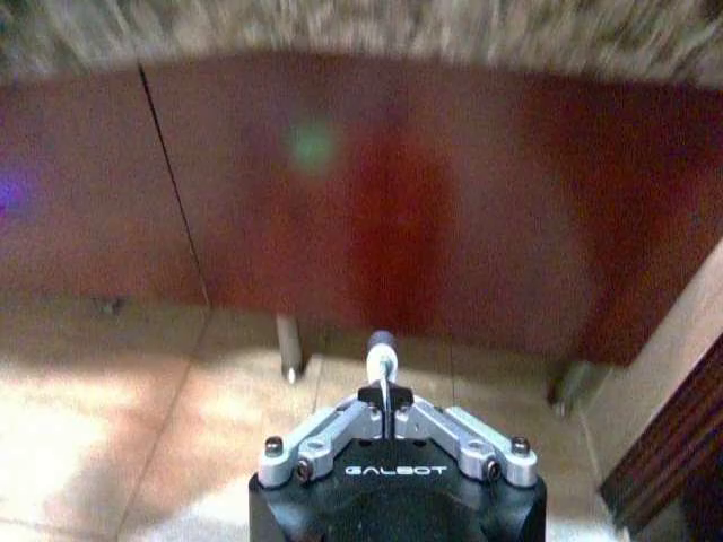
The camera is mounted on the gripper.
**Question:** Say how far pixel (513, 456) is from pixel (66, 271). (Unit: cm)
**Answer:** 81.2 centimetres

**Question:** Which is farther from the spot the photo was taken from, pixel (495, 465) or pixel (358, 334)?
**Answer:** pixel (358, 334)

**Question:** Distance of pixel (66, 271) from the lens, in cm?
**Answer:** 67.0 centimetres

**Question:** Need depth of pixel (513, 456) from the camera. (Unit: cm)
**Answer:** 13.2 centimetres

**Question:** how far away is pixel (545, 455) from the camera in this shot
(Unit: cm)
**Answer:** 77.5 centimetres

